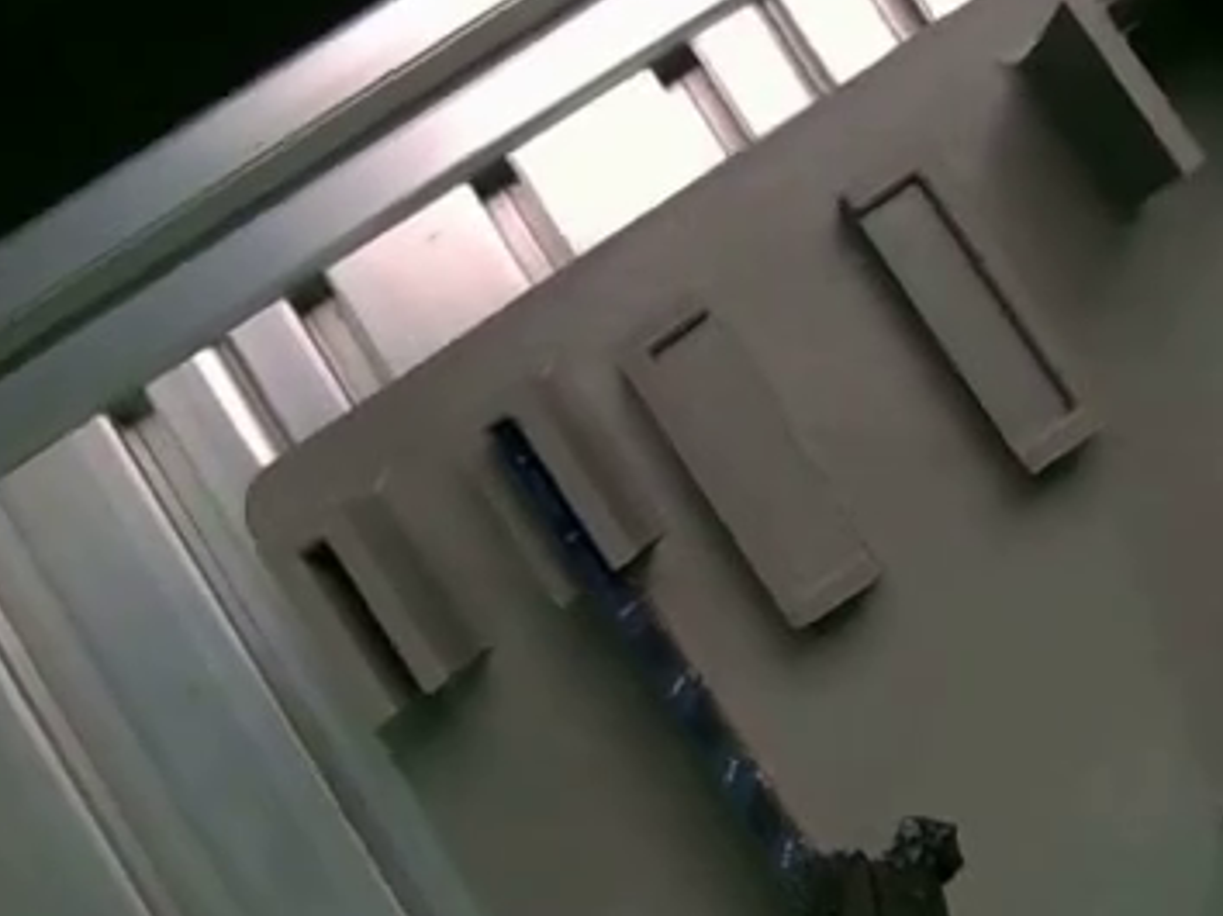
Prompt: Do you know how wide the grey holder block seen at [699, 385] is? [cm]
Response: From the image, the width of the grey holder block seen at [699, 385] is estimated at 1.9 cm.

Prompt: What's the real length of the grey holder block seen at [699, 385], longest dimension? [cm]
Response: The longest visible dimension of the grey holder block seen at [699, 385] is 5.6 cm.

